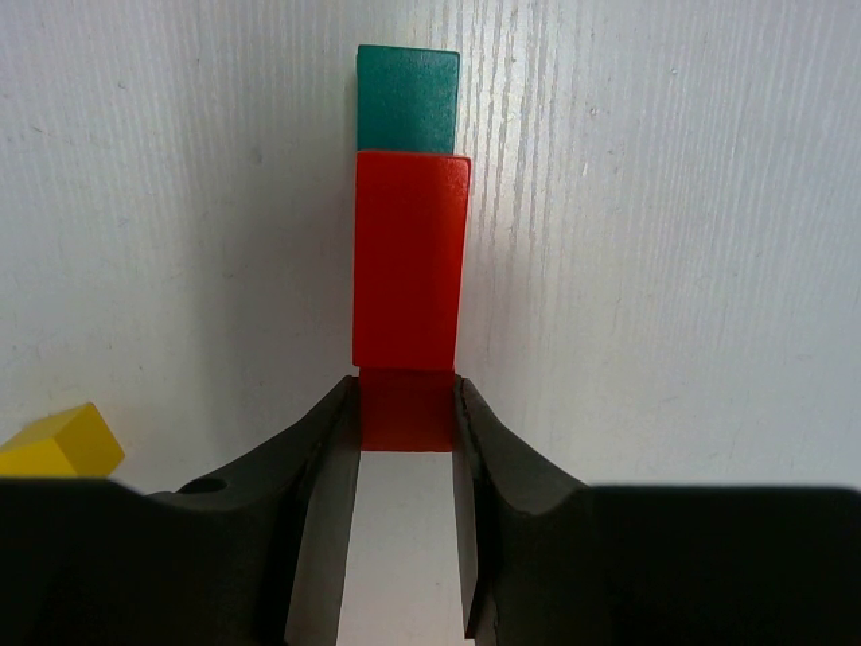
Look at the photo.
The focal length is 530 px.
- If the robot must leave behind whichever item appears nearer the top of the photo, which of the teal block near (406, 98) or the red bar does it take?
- the red bar
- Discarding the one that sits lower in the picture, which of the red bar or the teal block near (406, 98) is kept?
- the teal block
